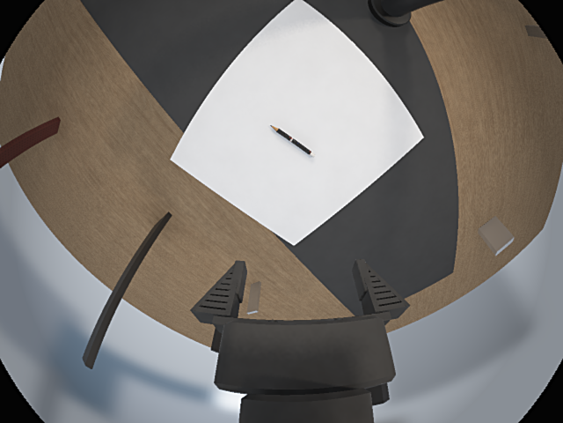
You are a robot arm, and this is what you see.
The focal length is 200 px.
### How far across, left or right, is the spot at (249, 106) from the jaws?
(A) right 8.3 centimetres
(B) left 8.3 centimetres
B

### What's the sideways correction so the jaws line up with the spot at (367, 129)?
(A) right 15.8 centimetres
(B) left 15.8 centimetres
A

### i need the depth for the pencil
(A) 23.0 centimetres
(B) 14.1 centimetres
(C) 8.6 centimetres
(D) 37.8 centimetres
D

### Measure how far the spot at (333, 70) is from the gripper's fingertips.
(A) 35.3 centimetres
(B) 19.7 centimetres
A

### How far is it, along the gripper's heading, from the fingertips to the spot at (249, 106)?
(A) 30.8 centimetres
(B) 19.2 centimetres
A

